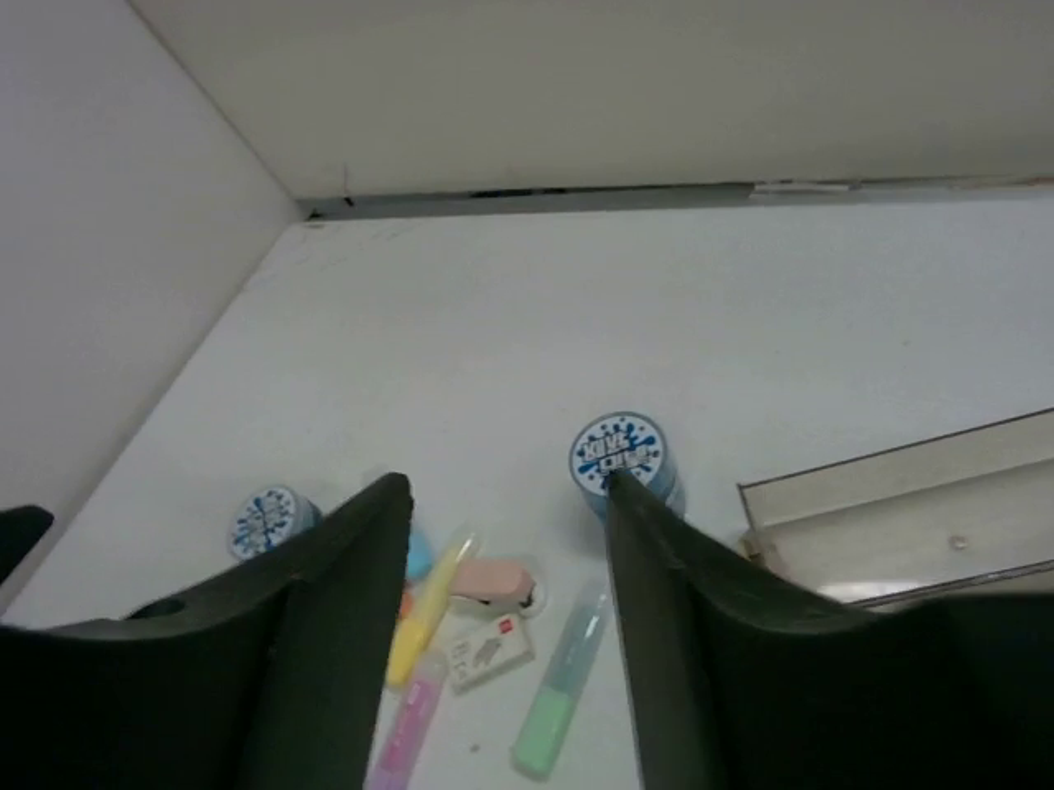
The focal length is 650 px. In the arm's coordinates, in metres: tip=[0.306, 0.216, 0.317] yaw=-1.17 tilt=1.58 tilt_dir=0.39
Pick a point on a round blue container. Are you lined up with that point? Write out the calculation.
Round blue container: pixel (620, 440)
Where the gripper would land if lowered straight down: (713, 753)
Offset right in the picture: about -0.016 m
Offset up in the picture: about 0.167 m
Picture right, in the arm's axes = (cos(yaw), sin(yaw)) = (cos(-1.17), sin(-1.17)) = (0.390, -0.921)
Picture up, in the arm's axes = (-sin(yaw), cos(yaw)) = (0.921, 0.390)
Move = offset right * picture right + offset up * picture up = -0.016 * (0.390, -0.921) + 0.167 * (0.921, 0.390) = (0.148, 0.080) m
New position = tip + move = (0.306, 0.216) + (0.148, 0.080) = (0.454, 0.296) m
Length of the move = sqrt(0.148^2 + 0.080^2) = 0.168 m
Lined up (within 0.02 m)? 0.168 >= 0.02, so no
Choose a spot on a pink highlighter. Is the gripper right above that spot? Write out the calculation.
Pink highlighter: pixel (415, 700)
Where the gripper would land if lowered straight down: (713, 753)
Offset right in the picture: about -0.189 m
Offset up in the picture: about 0.048 m
Picture right, in the arm's axes = (cos(yaw), sin(yaw)) = (cos(-1.17), sin(-1.17)) = (0.390, -0.921)
Picture up, in the arm's axes = (-sin(yaw), cos(yaw)) = (0.921, 0.390)
Move = offset right * picture right + offset up * picture up = -0.189 * (0.390, -0.921) + 0.048 * (0.921, 0.390) = (-0.030, 0.193) m
New position = tip + move = (0.306, 0.216) + (-0.030, 0.193) = (0.276, 0.409) m
Length of the move = sqrt((-0.030)^2 + 0.193^2) = 0.195 m
Lined up (within 0.02 m)? 0.195 >= 0.02, so no
